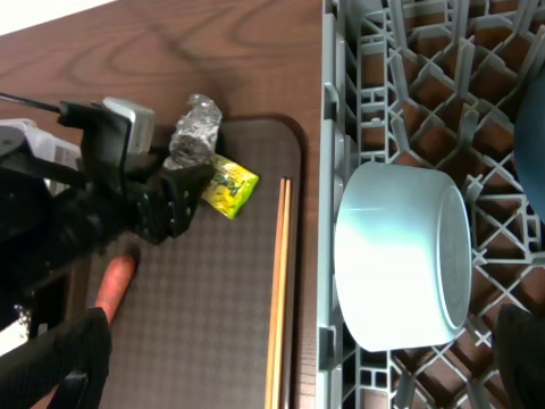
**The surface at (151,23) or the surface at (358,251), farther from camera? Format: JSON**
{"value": "surface at (151,23)"}

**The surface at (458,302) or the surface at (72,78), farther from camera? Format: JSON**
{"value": "surface at (72,78)"}

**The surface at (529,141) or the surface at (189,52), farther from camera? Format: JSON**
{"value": "surface at (189,52)"}

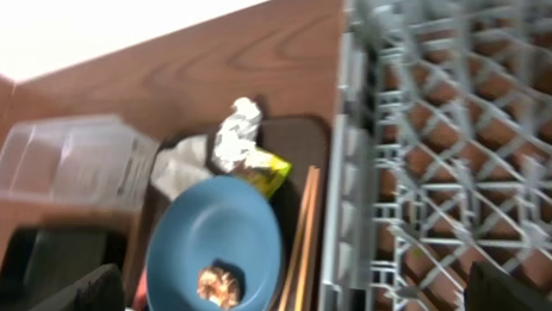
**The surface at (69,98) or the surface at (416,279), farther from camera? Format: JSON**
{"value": "surface at (69,98)"}

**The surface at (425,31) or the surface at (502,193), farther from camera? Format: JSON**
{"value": "surface at (425,31)"}

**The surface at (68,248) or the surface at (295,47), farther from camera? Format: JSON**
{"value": "surface at (68,248)"}

